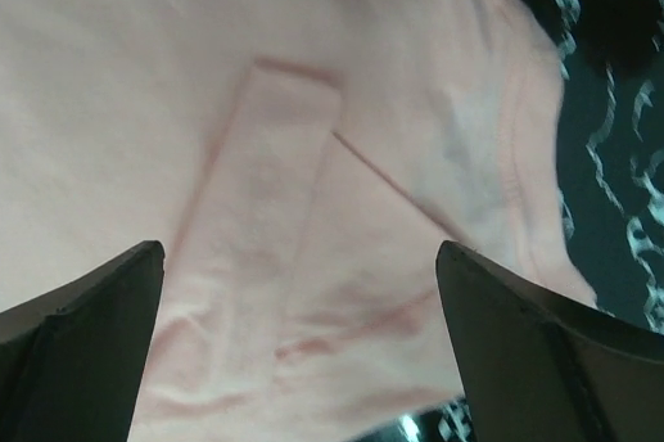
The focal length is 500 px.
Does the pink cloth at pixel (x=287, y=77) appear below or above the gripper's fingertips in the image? above
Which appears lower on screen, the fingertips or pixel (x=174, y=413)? pixel (x=174, y=413)
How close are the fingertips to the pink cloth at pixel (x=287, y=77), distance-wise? 8.9 cm
